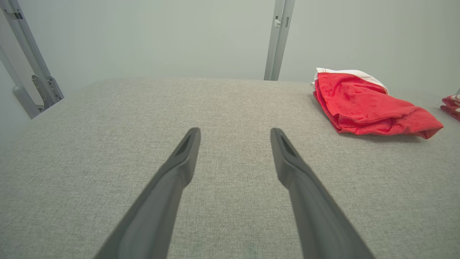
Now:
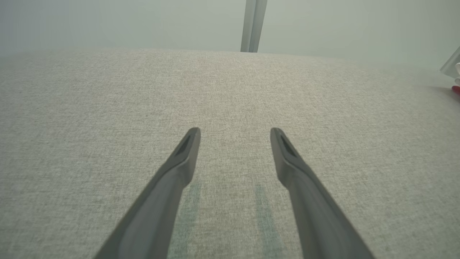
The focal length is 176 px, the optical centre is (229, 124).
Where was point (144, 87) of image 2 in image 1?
[206, 101]
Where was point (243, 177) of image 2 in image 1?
[270, 148]
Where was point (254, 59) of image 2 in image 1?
[276, 86]
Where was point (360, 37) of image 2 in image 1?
[371, 67]
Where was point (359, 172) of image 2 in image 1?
[343, 152]
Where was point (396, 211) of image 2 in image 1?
[365, 173]
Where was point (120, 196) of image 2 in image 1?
[206, 152]
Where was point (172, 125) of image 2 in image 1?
[227, 122]
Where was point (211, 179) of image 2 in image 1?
[252, 148]
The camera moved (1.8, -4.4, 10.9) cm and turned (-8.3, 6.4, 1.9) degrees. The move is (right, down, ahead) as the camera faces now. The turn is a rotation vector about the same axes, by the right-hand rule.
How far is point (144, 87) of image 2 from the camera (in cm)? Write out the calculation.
In image 1: (206, 101)
Lens distortion: small
Without the rotation = (206, 101) rotated by (8.3, -6.4, -1.9) degrees = (183, 75)
Parallax in x = 183 - 144 = 39 px
Pixels from centre = 183 - 229 = -46 px
Depth = (focal length * move right - pixels from centre * move ahead) / parallax = (176 * 1.8 - (-46) * 10.9) / 39 = (316.8 - (-501.4)) / 39 = 818.2 / 39 = 21.0 cm
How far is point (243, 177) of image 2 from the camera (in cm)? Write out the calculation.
In image 1: (270, 148)
Lens distortion: small
Without the rotation = (270, 148) rotated by (8.3, -6.4, -1.9) degrees = (250, 121)
Parallax in y = 121 - 177 = -56 px
Pixels from centre = 121 - 124 = -3 px
Depth = (focal length * move down - pixels from centre * move ahead) / parallax = (176 * (-4.4) - (-3) * 10.9) / (-56) = (-774.4 - (-32.7)) / (-56) = -741.7 / (-56) = 13.2 cm
